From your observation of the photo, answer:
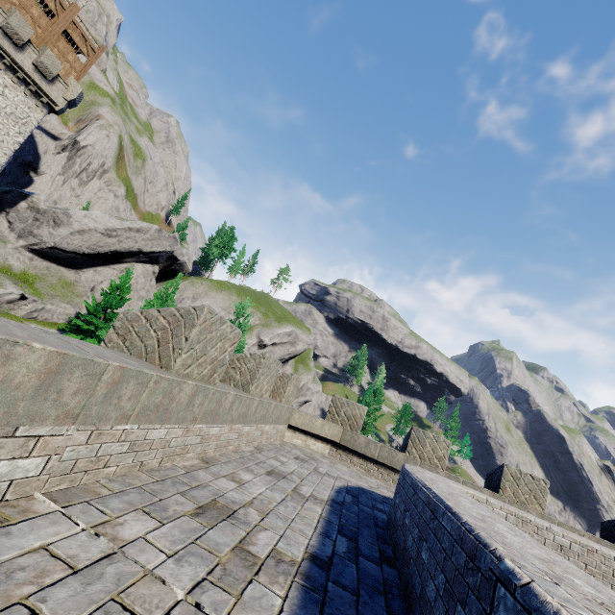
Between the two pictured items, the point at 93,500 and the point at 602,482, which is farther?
the point at 602,482

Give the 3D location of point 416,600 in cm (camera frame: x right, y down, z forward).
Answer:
(97, 260, 273)

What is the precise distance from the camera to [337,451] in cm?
1084

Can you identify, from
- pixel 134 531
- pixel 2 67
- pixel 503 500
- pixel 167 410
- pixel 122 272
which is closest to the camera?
pixel 134 531

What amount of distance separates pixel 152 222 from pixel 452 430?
77.8 m

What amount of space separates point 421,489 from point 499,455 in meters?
93.9

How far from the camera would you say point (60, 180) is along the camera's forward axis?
159 feet

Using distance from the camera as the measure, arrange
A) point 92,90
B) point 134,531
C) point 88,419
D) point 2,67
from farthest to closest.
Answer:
point 92,90, point 2,67, point 88,419, point 134,531

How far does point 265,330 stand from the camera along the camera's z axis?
4638 cm

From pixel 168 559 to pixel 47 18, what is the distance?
40363 mm

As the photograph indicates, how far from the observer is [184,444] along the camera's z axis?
13.5 feet

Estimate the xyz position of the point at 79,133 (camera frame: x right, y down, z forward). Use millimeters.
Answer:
(-38617, -29511, 52031)

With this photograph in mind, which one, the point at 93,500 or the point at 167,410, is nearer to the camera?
the point at 93,500

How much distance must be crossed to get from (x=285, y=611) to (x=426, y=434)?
9.88 meters

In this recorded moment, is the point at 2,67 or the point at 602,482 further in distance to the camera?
the point at 602,482

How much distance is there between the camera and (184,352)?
157 inches

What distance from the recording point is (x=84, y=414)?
2.48 m

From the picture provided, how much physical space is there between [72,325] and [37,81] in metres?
21.2

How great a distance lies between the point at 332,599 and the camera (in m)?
2.56

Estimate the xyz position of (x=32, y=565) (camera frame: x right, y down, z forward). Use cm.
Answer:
(-155, 145, 173)

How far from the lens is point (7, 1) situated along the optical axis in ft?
75.5

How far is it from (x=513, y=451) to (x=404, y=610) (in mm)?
96764

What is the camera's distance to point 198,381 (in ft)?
14.6
